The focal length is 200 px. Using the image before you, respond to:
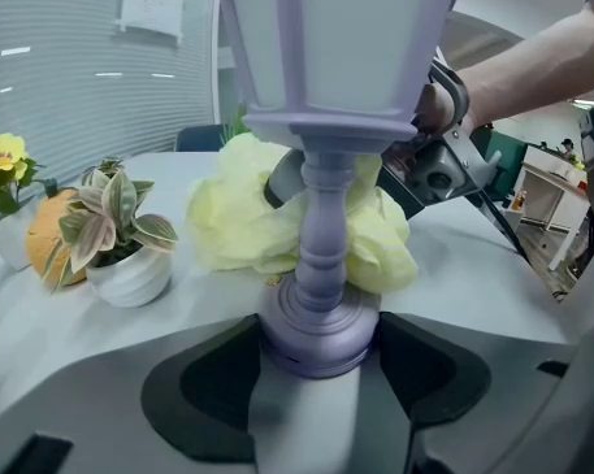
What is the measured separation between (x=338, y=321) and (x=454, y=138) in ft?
0.46

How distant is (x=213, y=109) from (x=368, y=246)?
129.4 cm

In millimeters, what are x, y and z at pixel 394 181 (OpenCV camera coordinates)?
(75, -43, 135)

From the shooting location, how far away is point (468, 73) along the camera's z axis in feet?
0.33

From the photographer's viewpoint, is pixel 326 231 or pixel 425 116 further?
pixel 425 116

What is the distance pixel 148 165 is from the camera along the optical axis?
1.567 feet

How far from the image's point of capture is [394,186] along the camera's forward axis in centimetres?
13.7

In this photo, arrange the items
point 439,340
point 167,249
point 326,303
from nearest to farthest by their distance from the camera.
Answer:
1. point 439,340
2. point 326,303
3. point 167,249

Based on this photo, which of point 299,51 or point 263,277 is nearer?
point 299,51

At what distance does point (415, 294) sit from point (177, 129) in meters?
1.11

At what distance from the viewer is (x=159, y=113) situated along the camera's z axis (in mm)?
681

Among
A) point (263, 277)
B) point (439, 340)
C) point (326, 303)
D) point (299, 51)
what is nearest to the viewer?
point (299, 51)

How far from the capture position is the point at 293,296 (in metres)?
0.09

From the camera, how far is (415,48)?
2.7 centimetres

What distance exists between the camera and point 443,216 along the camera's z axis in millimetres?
230

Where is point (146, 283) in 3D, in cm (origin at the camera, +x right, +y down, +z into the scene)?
(-9.7, 3.1, 11.1)

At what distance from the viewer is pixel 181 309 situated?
0.13 m

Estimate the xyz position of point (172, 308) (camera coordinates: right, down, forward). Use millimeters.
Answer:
(-89, 52, 127)

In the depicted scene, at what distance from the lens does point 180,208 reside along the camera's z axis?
0.25m

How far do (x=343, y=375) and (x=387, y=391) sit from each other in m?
0.02

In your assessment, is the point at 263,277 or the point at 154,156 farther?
the point at 154,156

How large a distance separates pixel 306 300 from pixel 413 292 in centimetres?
10.4

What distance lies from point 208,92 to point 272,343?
1.29 m
